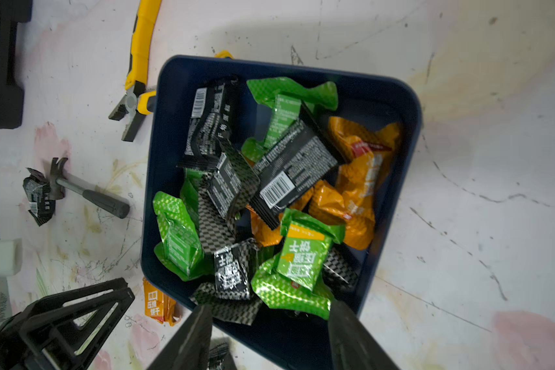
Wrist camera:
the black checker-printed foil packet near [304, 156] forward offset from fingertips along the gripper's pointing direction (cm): 9.1
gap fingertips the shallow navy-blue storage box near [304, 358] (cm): 9.6
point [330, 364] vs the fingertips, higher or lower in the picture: lower
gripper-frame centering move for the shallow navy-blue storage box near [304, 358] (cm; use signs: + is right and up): (2.7, -8.7)
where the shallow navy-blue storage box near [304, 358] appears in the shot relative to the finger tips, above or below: below
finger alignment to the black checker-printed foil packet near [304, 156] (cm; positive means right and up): (2.6, 3.8)
